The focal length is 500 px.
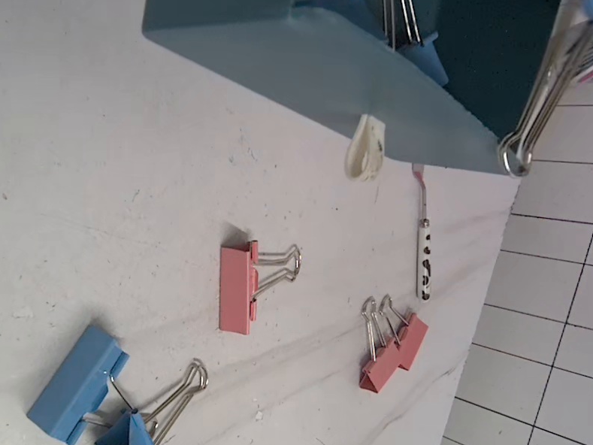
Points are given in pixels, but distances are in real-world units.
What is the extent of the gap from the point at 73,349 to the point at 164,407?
0.081 meters

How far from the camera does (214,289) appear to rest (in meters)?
0.308

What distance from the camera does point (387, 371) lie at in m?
0.499

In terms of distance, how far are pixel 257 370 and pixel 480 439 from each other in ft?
1.843

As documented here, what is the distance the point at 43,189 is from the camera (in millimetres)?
209

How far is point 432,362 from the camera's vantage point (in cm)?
64.3

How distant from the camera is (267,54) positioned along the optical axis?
150 mm

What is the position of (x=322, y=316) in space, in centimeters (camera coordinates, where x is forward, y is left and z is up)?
(41.9, -1.9, -7.3)

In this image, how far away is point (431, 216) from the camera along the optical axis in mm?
561

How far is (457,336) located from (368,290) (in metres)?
0.280

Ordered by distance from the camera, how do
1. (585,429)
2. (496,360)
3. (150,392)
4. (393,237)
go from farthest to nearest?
(496,360), (585,429), (393,237), (150,392)

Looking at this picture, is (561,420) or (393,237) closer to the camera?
(393,237)

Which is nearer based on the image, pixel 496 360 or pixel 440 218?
pixel 440 218

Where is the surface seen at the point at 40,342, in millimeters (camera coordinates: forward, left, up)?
(213, 118, -52)

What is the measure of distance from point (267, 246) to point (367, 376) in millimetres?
202

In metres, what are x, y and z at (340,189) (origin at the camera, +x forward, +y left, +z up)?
(0.411, -0.031, 0.021)

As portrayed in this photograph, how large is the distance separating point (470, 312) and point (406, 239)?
0.263 meters

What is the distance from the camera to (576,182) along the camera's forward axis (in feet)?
2.735

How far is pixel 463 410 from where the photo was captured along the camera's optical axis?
0.810 metres

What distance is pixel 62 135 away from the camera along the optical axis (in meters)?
0.214

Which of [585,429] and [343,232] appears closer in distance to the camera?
[343,232]

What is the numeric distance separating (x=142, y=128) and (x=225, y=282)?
103 mm

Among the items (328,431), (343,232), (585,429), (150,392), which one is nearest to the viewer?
(150,392)
